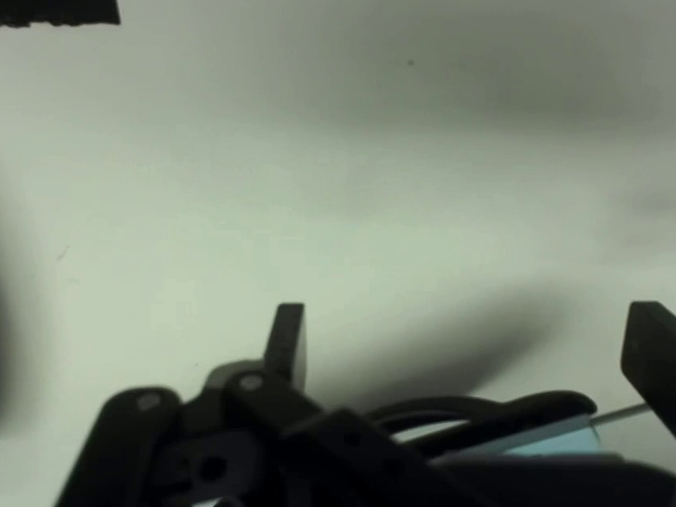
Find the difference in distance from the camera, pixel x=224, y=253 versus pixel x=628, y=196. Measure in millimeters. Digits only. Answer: 38
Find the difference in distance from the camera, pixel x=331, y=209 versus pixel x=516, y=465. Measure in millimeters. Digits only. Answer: 102
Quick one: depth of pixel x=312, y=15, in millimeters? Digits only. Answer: 174
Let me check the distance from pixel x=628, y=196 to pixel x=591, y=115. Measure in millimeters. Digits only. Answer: 27
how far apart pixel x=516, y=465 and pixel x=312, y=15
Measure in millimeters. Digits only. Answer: 136
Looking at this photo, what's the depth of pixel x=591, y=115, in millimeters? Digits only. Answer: 168
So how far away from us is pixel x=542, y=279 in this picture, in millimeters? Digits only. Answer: 191
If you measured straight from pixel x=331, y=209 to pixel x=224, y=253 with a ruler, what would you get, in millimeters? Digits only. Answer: 44
